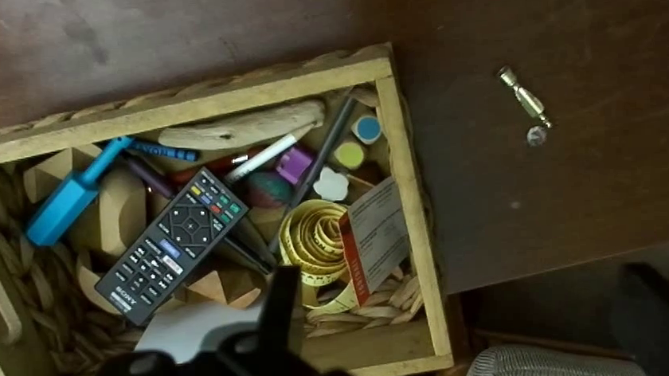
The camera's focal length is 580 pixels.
Cropping away the half of the image with the blue crayon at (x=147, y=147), which half would be kept, right or left?
Answer:
right
If the photo is cropped starting at the upper edge, would the black remote be removed before the blue crayon?
Answer:
no
Suppose the blue crayon gets flicked horizontally so it leaves the picture as soon as possible. Does it go right or left?
Answer:
left
